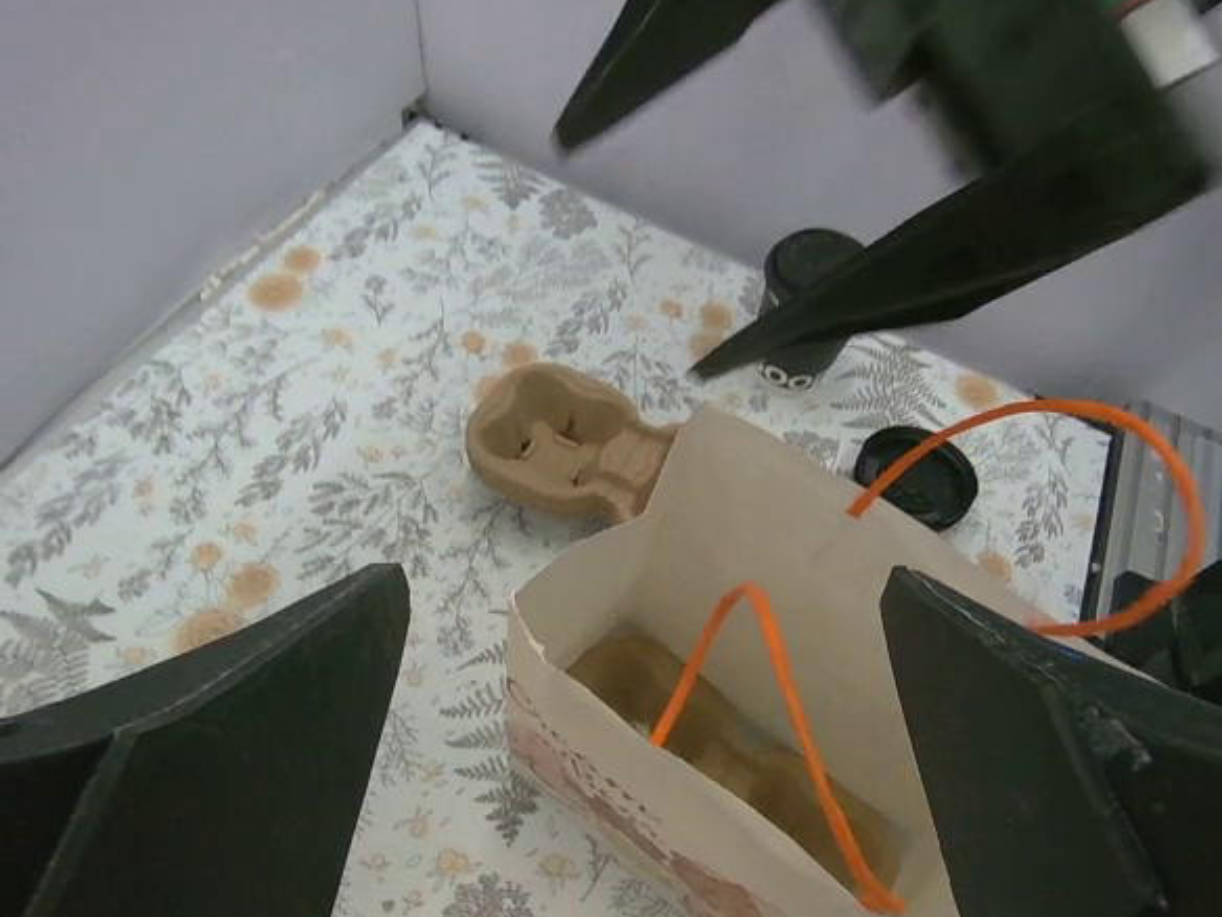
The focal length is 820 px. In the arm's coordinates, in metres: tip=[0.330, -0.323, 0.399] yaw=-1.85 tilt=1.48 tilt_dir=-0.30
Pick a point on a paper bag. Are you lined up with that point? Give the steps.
Paper bag: at (741, 509)
Going straight down, the gripper lands at: (538, 897)
Gap right in the picture ≈ 0.064 m
Gap up in the picture ≈ 0.119 m
Picture right, in the arm's axes = (cos(yaw), sin(yaw)) = (cos(-1.85), sin(-1.85)) = (-0.276, -0.961)
Picture up, in the arm's axes = (-sin(yaw), cos(yaw)) = (0.961, -0.276)
Move = gap right * picture right + gap up * picture up = 0.064 * (-0.276, -0.961) + 0.119 * (0.961, -0.276) = (0.097, -0.094) m
Target = tip + move = (0.330, -0.323) + (0.097, -0.094) = (0.427, -0.417) m
Distance to move = sqrt(0.097^2 + (-0.094)^2) = 0.135 m
Lined up (within 0.02 m)? 0.135 >= 0.02, so no
